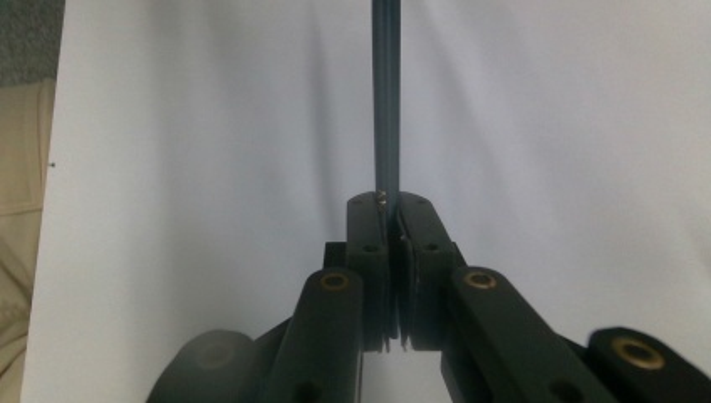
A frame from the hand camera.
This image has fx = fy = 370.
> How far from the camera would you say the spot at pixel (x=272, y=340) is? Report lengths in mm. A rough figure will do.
Approximately 62 millimetres.
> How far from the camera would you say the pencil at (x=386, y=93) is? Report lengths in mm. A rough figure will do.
Approximately 83 millimetres.
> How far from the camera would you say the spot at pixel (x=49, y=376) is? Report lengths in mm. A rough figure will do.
Approximately 136 millimetres.
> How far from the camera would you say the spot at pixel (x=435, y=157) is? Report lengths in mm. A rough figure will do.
Approximately 171 millimetres.
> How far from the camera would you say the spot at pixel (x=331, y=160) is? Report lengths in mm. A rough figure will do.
Approximately 169 millimetres.
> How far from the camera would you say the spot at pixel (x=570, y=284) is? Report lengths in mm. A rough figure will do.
Approximately 152 millimetres.
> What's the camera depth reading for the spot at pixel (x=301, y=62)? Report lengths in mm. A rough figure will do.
Approximately 188 millimetres.
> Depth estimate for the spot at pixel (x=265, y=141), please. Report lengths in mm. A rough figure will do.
Approximately 171 millimetres.
